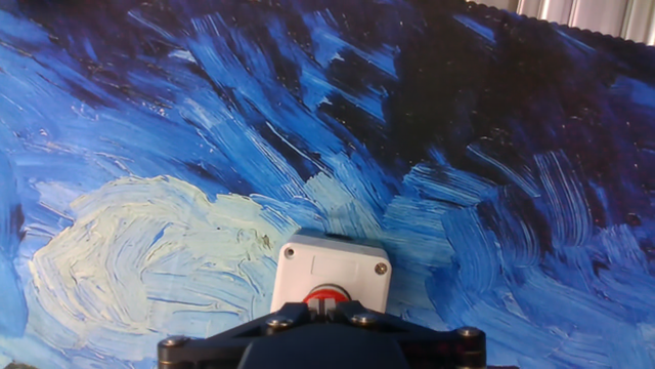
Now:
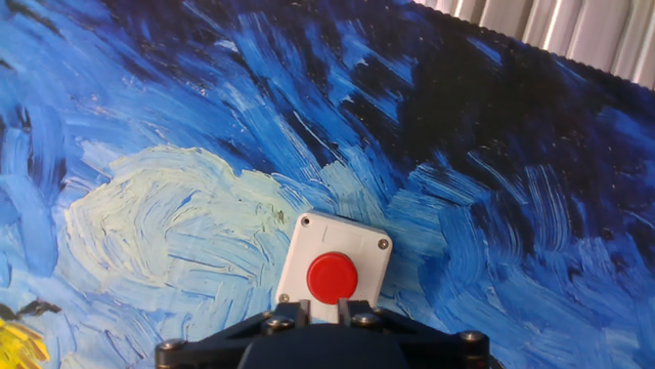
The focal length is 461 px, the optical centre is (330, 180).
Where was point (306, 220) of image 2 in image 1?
[290, 251]
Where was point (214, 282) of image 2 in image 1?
[201, 321]
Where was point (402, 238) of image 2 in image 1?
[404, 249]
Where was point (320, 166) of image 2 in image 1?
[303, 180]
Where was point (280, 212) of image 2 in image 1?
[265, 237]
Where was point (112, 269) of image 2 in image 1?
[88, 319]
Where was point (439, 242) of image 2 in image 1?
[445, 250]
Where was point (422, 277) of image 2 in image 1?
[430, 290]
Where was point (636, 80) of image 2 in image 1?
[651, 42]
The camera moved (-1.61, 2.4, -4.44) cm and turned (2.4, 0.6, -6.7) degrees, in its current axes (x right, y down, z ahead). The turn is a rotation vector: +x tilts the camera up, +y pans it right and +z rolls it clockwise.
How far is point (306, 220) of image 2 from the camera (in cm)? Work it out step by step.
Match in image 1: (290, 251)
Lens distortion: small
Without the rotation = (290, 251) rotated by (-2.4, -0.6, 6.7) degrees = (276, 265)
Disparity in y = 265 - 220 = 45 px
Pixels from centre = 265 - 180 = 85 px
Depth = (focal length * move down - pixels from centre * move ahead) / disparity = (461 * 2.4 - 85 * (-4.44)) / 45 = (1106.4 - (-377.4)) / 45 = 1483.8 / 45 = 33.0 cm
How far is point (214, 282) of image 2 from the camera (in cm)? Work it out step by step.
Match in image 1: (201, 321)
Lens distortion: small
Without the rotation = (201, 321) rotated by (-2.4, -0.6, 6.7) degrees = (177, 326)
Disparity in y = 326 - 282 = 44 px
Pixels from centre = 326 - 180 = 146 px
Depth = (focal length * move down - pixels from centre * move ahead) / disparity = (461 * 2.4 - 146 * (-4.44)) / 44 = (1106.4 - (-648.24)) / 44 = 1754.64 / 44 = 39.9 cm
